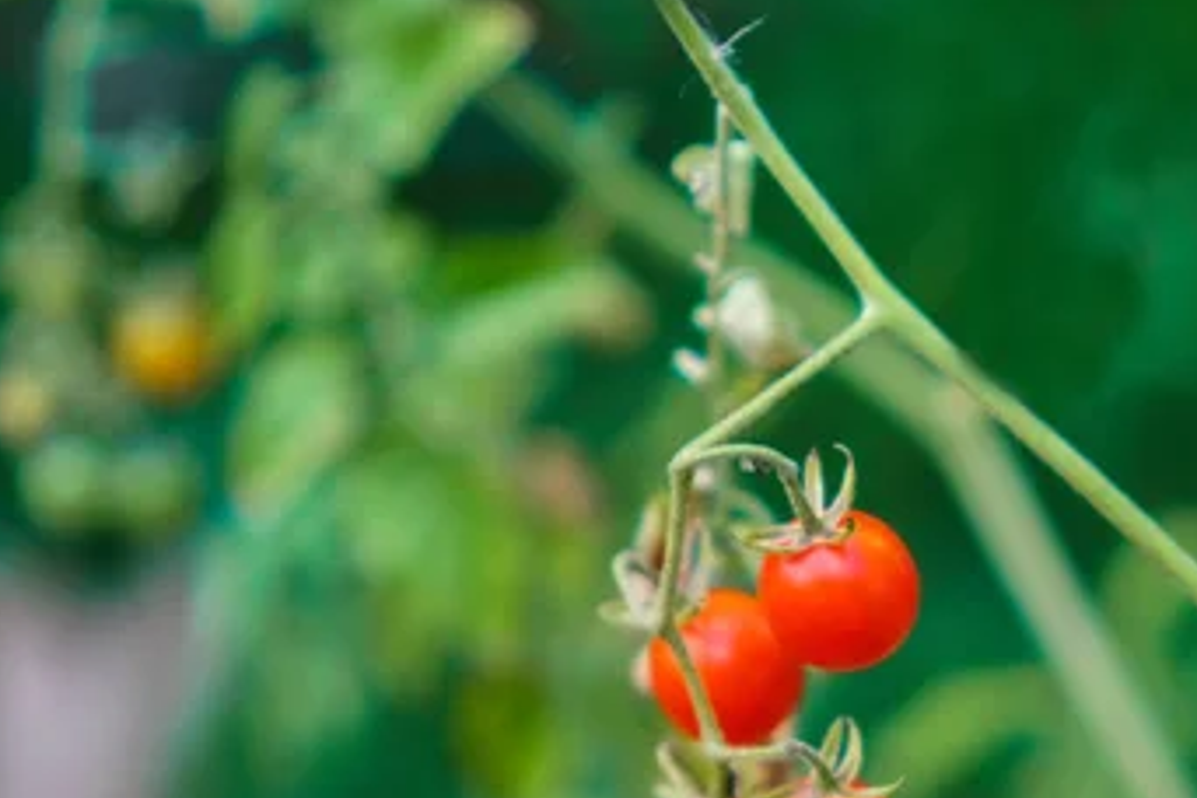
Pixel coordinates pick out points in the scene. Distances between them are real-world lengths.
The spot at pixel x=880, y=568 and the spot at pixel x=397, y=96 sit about 15 centimeters from each other.
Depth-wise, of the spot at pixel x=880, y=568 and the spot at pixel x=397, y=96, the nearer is the spot at pixel x=880, y=568.
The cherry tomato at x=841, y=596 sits 27 centimeters from the camera.
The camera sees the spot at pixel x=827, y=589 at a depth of 27 centimeters.
